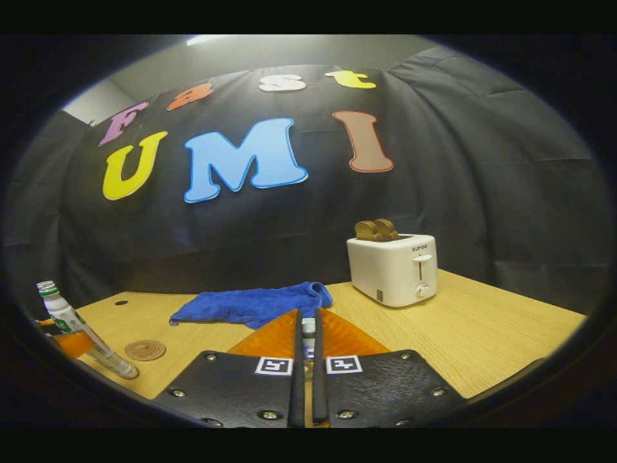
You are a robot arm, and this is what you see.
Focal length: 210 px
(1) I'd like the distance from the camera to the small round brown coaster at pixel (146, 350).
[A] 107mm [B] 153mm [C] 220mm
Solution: C
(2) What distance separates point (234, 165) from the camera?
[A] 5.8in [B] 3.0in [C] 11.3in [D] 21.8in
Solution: D
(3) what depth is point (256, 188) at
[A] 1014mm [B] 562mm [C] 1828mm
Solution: B
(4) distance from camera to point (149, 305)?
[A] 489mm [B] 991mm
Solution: A
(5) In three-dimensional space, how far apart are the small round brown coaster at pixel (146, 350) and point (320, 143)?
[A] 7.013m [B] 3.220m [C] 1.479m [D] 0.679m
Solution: D
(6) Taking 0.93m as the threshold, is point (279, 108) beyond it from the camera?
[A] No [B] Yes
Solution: A
